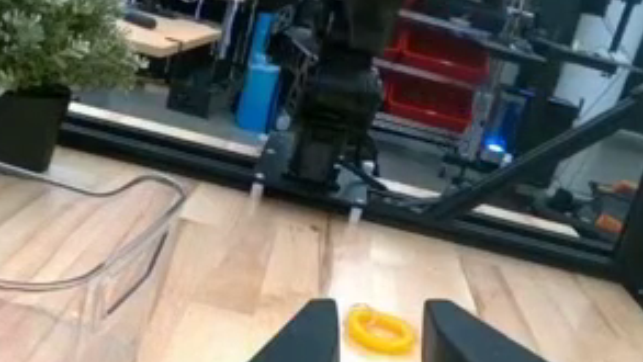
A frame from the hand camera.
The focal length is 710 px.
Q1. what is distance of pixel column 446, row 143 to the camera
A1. roughly 354.5 cm

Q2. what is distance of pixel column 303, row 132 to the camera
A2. roughly 75.2 cm

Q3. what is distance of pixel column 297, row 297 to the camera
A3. roughly 55.5 cm

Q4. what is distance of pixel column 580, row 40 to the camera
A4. roughly 365.5 cm

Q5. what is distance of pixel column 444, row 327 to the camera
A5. roughly 9.2 cm

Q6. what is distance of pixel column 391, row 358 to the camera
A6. roughly 50.1 cm

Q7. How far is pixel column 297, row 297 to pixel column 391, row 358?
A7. roughly 9.4 cm

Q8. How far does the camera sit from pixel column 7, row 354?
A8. roughly 39.1 cm

